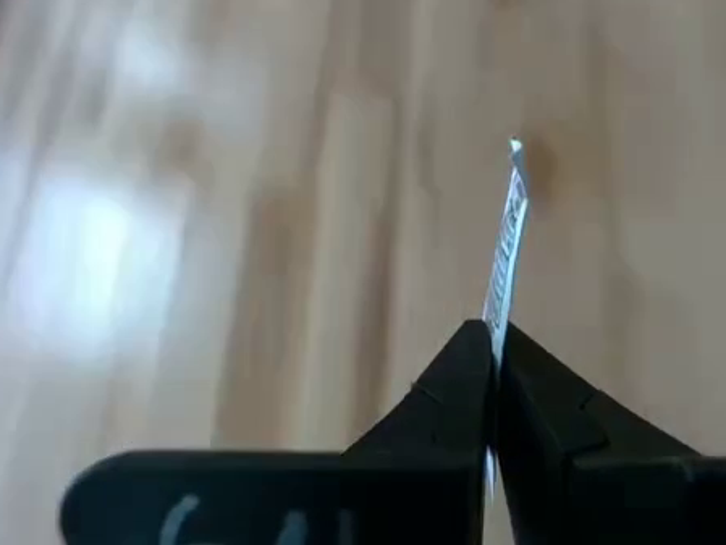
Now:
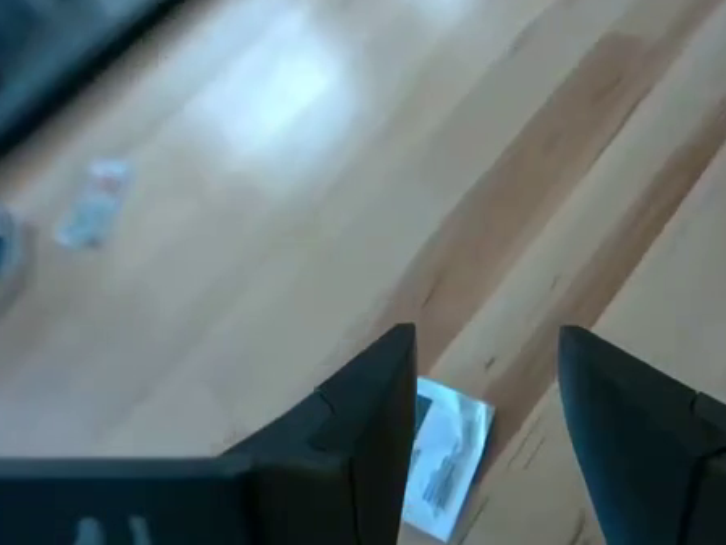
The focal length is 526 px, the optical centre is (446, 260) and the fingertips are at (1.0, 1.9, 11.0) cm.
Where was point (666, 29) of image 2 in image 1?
[299, 163]
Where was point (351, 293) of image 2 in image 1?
out of view
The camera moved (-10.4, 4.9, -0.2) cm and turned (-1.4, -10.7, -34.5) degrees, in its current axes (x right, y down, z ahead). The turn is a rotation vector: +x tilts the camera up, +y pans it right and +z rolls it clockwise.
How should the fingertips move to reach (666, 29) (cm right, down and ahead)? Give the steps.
Same point in image 1: (299, 163)
Lens distortion: small
Without the rotation = (299, 163) rotated by (1.4, 10.7, 34.5) degrees = (477, 116)
Shift in x = 477 - 666 = -189 px
Pixels from centre = 477 - 446 = 31 px
Depth = (focal length × move right - pixels from centre × move ahead) / shift = (526 × (-10.4) - 31 × (-0.2)) / (-189) = (-5470.4 - (-6.2)) / (-189) = -5464.2 / (-189) = 28.9 cm
Right of the camera ≈ 12.2 cm
Down from the camera ≈ -12.8 cm
Offset = (right, down, depth) - fingertips = (12.2, -12.8, 28.9) - (1.0, 1.9, 11.0) = (11.2, -14.7, 17.9) cm
Would the fingertips close on that exact spot? no
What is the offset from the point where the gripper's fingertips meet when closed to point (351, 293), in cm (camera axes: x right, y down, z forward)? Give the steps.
Same point in image 1: out of view, so can't triangulate
Depth ≈ 25.1 cm
Right of the camera = (x - centre x) × depth / focal length = (351 - 446) × 25.1 / 526 = -4.5 cm
Down from the camera = (y - centre y) × depth / focal length = (293 - 260) × 25.1 / 526 = 1.6 cm
Offset = (right, down, depth) - fingertips = (-4.5, 1.6, 25.1) - (1.0, 1.9, 11.0) = (-5.5, -0.3, 14.1) cm
Would the fingertips close on that exact spot? no
